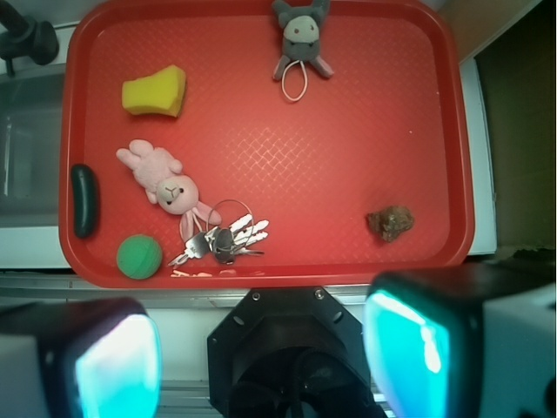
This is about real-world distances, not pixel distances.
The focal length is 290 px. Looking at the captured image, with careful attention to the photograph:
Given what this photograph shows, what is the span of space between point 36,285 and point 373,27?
462 millimetres

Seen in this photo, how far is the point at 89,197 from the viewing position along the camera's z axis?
0.888ft

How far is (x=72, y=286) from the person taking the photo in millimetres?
288

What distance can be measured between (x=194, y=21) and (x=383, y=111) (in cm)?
22.6

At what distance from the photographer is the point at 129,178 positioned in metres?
0.290

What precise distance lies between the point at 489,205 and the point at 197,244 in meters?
0.318

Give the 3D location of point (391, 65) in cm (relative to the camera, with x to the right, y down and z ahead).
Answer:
(13.8, -16.0, 30.2)

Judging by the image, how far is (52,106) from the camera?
0.302 metres

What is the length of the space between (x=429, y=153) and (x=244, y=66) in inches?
8.55

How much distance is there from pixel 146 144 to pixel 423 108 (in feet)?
0.956

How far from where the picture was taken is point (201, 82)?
297 millimetres

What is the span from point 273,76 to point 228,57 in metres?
0.053

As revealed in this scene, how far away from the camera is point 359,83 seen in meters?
0.300

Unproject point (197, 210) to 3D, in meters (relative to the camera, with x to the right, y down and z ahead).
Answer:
(-0.066, -0.003, 0.281)

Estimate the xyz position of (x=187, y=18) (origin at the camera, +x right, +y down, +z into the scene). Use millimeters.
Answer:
(-84, -212, 300)

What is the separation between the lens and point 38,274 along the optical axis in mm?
291

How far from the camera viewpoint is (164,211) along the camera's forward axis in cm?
28.8

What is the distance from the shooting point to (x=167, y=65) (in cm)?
29.7
